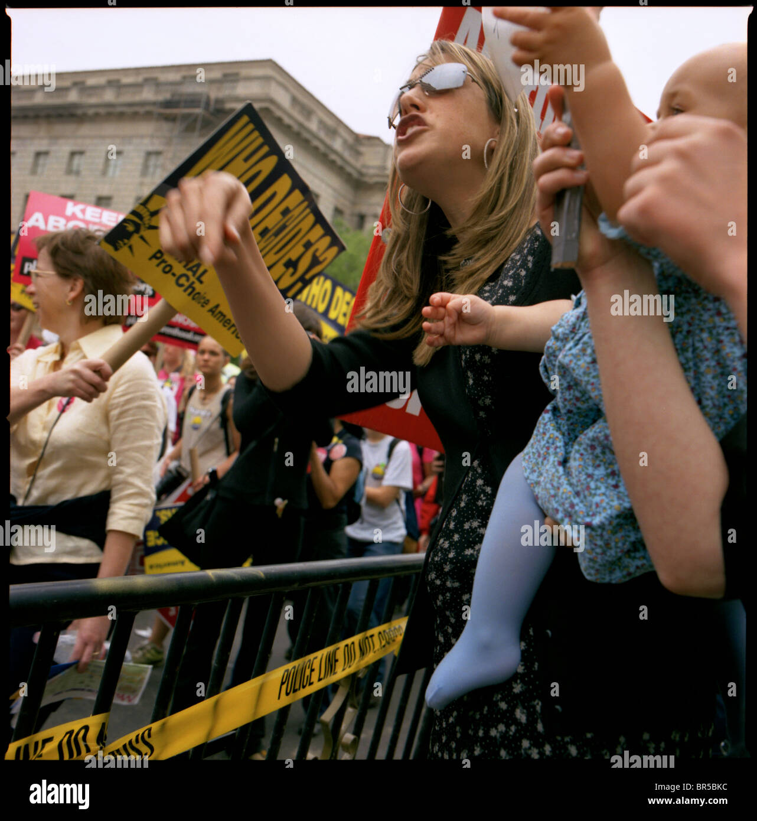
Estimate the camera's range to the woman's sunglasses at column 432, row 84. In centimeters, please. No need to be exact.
131 centimeters, roughly.

